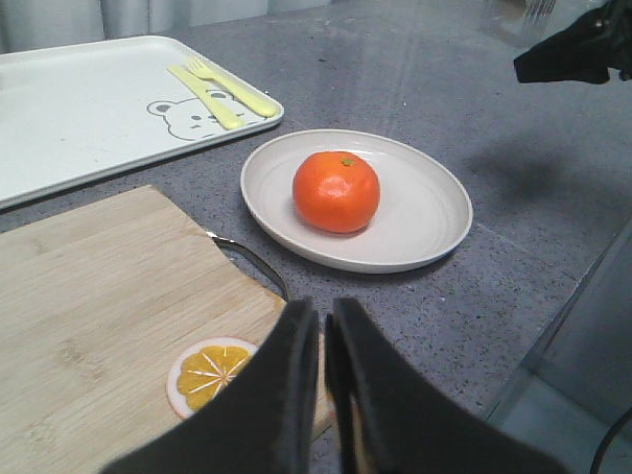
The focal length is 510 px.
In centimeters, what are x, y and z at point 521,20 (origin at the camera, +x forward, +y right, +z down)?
(107.0, 43.7, -46.0)

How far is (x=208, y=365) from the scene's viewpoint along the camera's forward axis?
0.957 ft

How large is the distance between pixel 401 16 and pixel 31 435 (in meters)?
0.939

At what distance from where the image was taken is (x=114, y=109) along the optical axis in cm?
53.4

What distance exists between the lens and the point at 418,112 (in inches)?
25.11

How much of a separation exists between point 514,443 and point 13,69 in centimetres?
65.7

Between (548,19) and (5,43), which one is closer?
(5,43)

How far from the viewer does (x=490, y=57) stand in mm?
841

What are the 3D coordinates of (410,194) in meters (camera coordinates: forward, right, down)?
(0.484, 0.089, -0.040)

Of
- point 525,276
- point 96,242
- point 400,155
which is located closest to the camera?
point 96,242

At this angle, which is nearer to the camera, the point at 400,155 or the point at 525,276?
the point at 525,276

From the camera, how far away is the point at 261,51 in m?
0.728

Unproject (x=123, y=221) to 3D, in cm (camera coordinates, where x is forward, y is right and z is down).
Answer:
(38.0, -14.1, -1.1)

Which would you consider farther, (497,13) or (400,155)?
(497,13)

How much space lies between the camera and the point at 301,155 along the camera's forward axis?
0.498 metres

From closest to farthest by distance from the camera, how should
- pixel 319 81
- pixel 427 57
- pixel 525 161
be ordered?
pixel 525 161, pixel 319 81, pixel 427 57

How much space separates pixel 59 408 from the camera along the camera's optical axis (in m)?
0.267

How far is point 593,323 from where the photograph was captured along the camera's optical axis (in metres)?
1.067

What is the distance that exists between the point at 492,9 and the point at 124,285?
1062mm

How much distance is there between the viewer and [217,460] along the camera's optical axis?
0.203 feet

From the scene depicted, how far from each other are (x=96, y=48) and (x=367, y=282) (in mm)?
475

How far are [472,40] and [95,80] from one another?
2.131 ft

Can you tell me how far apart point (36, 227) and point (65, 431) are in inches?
6.48
